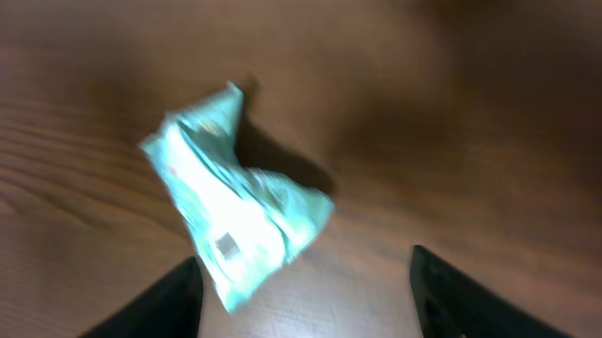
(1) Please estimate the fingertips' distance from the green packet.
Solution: I estimate 0.063m.
